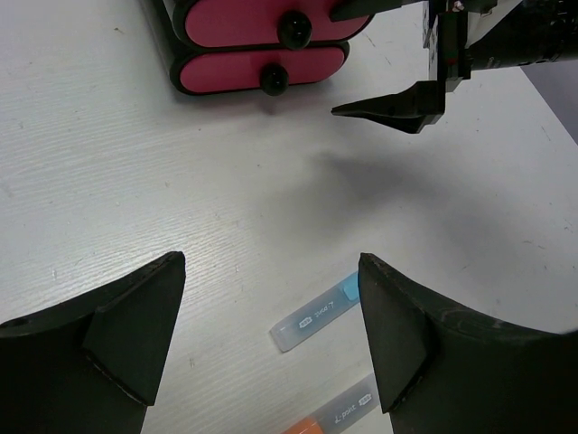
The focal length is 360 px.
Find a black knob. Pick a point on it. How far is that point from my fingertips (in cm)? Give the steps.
Where the fingertips would meet: at (269, 260), depth ≈ 14.9 cm
Black knob: at (293, 29), depth ≈ 29.3 cm
Ahead = object depth - fingertip depth = 29.3 - 14.9 = 14.4 cm
Right of the fingertips ≈ 1.5 cm
Down from the fingertips ≈ -17.6 cm
Total distance = √(ahead² + right² + down²) = √(14.4² + 1.5² + (-17.6)²) = 22.8 cm
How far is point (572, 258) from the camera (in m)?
0.45
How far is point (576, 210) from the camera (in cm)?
49.1
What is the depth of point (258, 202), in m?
0.34
